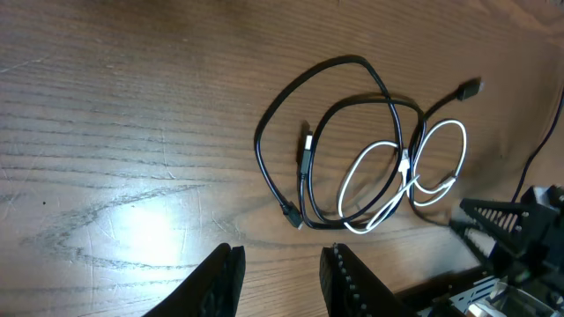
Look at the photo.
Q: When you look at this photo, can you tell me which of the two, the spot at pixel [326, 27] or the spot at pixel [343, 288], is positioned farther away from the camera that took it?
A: The spot at pixel [326, 27]
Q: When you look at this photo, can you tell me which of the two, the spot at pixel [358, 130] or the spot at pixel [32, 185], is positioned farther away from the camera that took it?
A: The spot at pixel [358, 130]
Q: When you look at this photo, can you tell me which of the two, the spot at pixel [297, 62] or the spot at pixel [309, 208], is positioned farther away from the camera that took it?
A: The spot at pixel [309, 208]
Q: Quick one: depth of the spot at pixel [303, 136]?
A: About 9.5 inches
